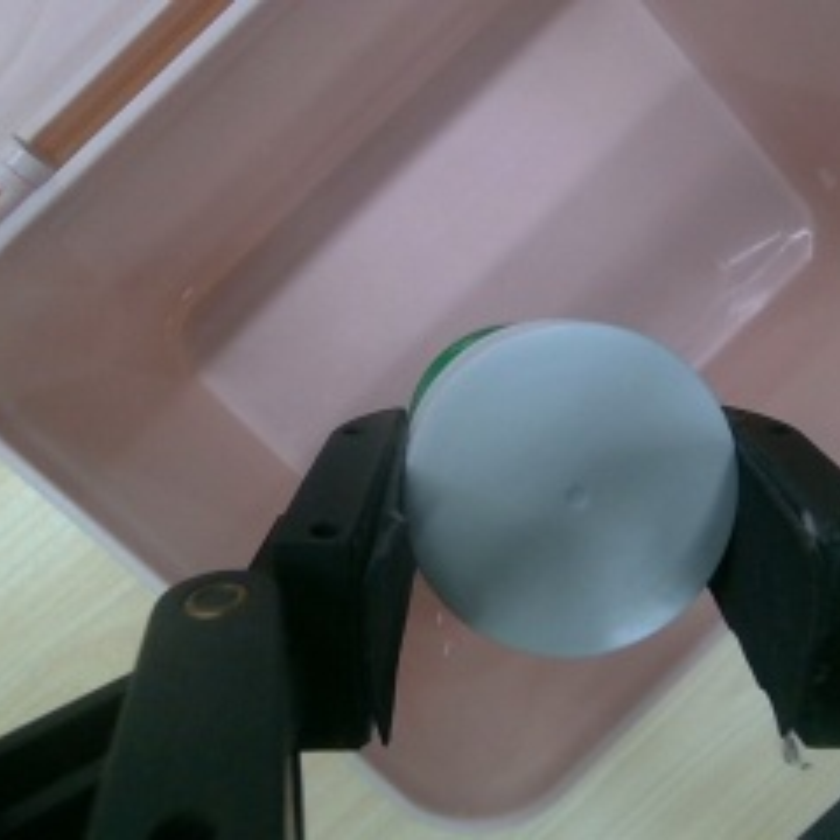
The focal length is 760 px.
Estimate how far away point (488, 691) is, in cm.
19.6
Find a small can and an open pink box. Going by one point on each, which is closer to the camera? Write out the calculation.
Small can: at (568, 516), depth ≈ 8.9 cm
Open pink box: at (64, 460), depth ≈ 15.3 cm
Depths: 8.9 < 15.3
Answer: small can
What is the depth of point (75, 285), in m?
0.18
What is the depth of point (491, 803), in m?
0.17
